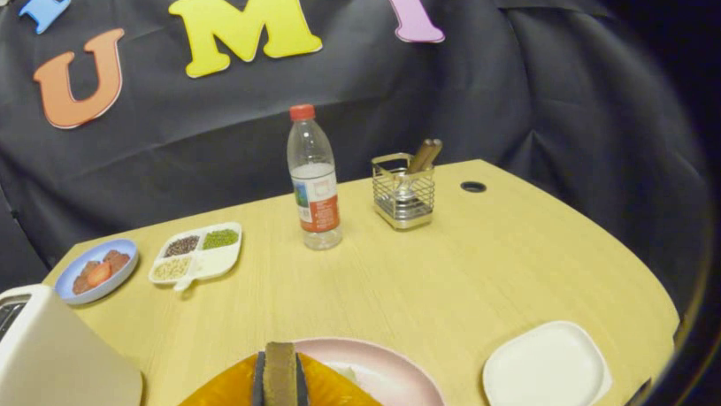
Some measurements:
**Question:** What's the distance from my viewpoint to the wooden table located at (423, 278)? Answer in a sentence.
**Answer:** Along the camera's viewing axis, the wooden table located at (423, 278) is 13.9 in out.

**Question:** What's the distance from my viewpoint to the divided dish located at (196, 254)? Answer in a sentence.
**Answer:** Along the camera's viewing axis, the divided dish located at (196, 254) is 15.6 in out.

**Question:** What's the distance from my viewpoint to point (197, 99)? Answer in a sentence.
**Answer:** Along the camera's viewing axis, point (197, 99) is 23.0 in out.

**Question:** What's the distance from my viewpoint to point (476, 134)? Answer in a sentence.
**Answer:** Along the camera's viewing axis, point (476, 134) is 34.2 in out.

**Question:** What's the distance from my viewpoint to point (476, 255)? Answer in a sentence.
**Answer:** Along the camera's viewing axis, point (476, 255) is 15.5 in out.

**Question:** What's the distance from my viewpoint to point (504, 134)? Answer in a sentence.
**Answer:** Along the camera's viewing axis, point (504, 134) is 34.7 in out.

